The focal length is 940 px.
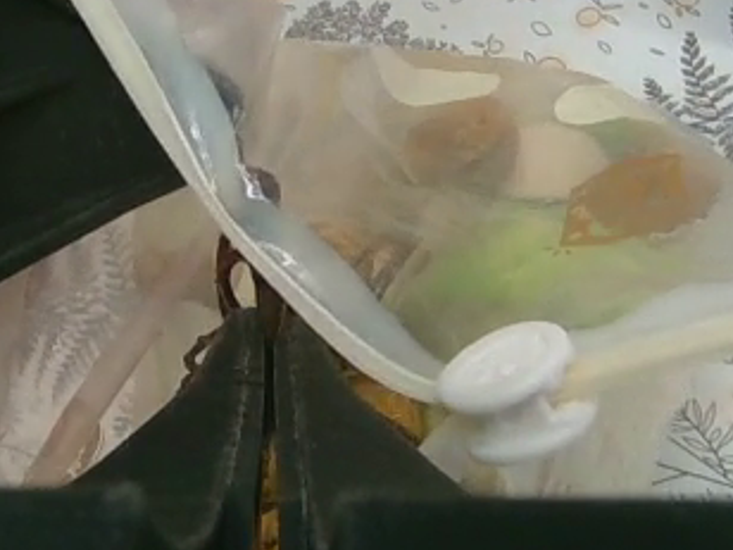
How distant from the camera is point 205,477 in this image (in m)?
0.08

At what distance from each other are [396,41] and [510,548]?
14.24 inches

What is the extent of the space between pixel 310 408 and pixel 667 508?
0.07 m

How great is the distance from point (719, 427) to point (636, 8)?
0.493ft

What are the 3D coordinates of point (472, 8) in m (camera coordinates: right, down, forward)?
(0.042, -0.106, 0.370)

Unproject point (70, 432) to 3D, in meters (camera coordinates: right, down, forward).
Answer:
(-0.126, 0.067, 0.393)

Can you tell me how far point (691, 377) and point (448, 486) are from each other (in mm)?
240

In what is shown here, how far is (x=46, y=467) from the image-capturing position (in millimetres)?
393

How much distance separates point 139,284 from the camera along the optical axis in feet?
1.30

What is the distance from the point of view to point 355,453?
9.1 centimetres

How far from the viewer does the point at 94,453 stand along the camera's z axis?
38.5 centimetres

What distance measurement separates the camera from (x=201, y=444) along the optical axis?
0.09 meters

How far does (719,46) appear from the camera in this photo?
12.91 inches

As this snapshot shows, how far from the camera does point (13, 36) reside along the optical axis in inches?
5.17

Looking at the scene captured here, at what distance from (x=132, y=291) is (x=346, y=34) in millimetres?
143

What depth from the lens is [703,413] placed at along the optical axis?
30.1cm

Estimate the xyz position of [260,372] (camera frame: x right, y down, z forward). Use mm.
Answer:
(-13, 12, 117)
